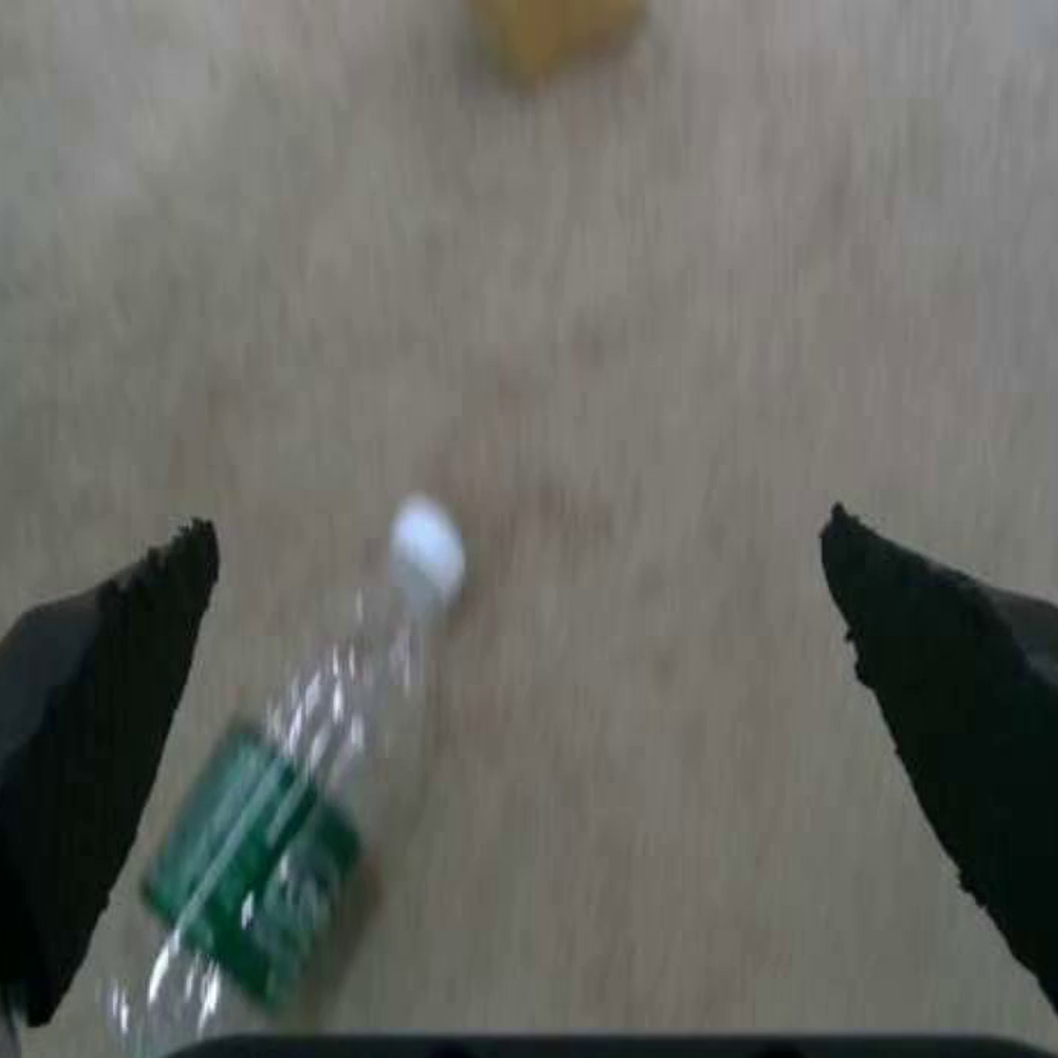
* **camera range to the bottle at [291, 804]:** 24 cm
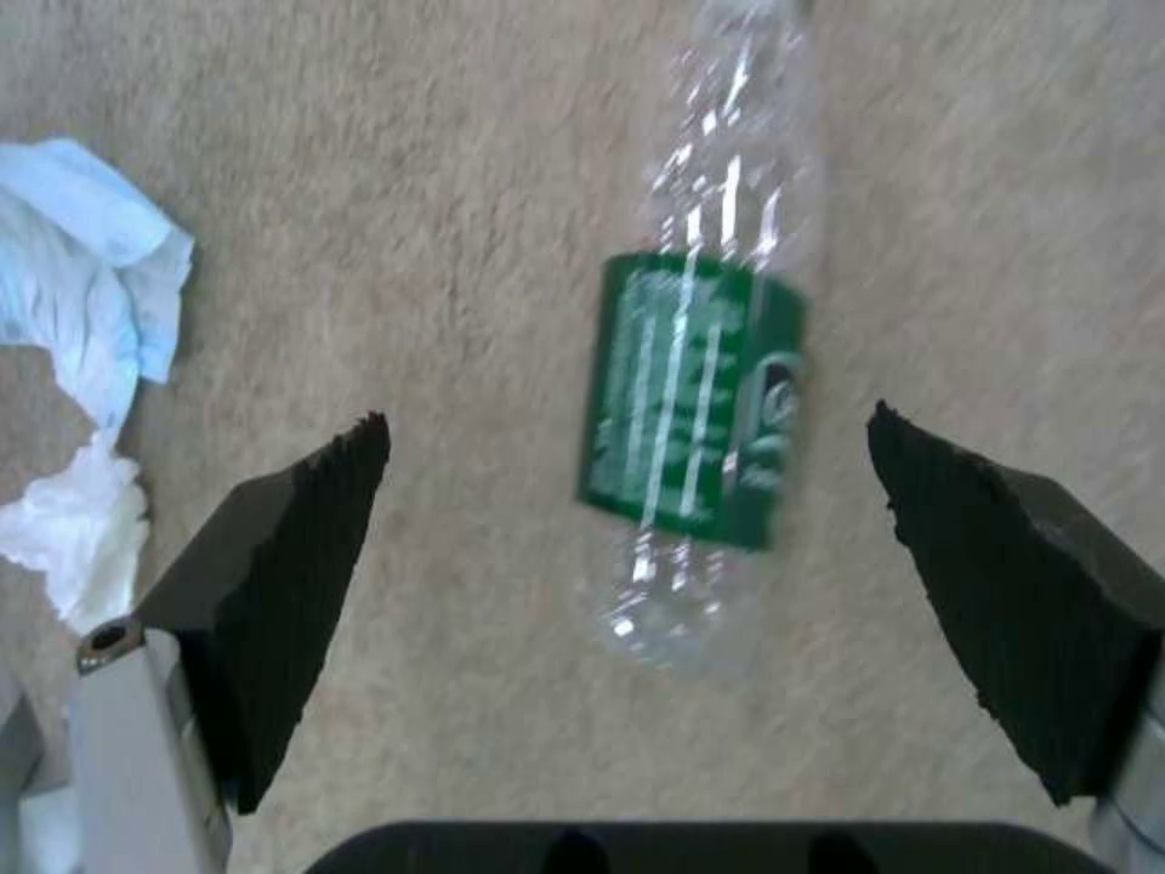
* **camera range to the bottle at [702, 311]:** 15 cm
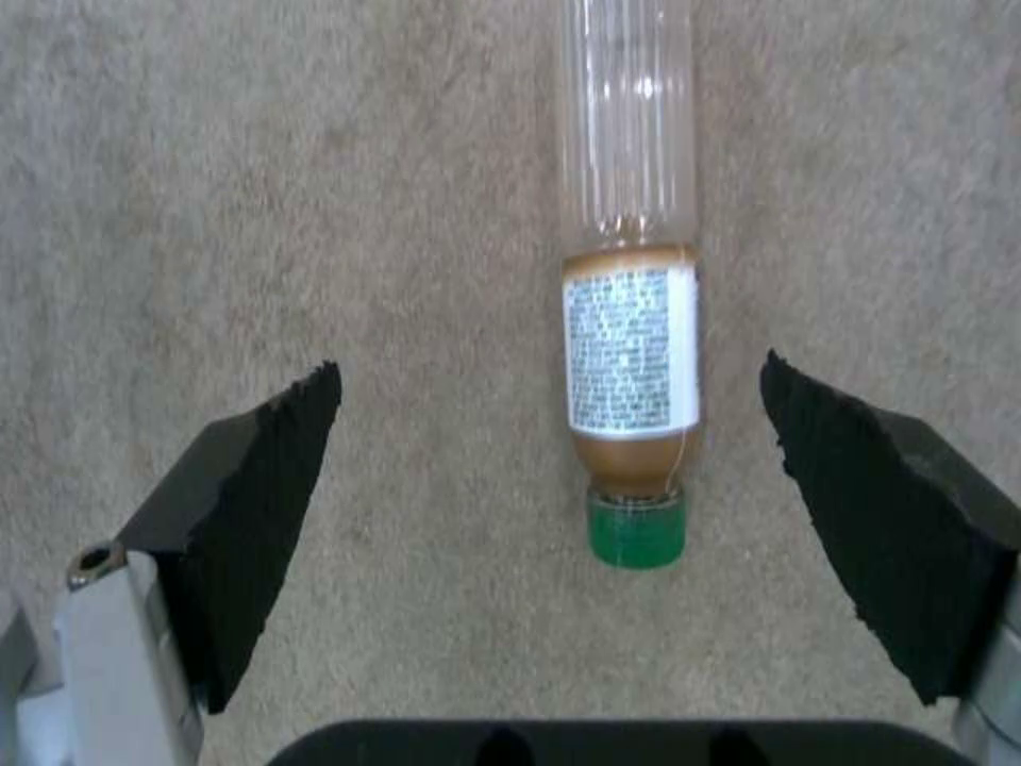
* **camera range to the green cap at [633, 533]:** 20 cm
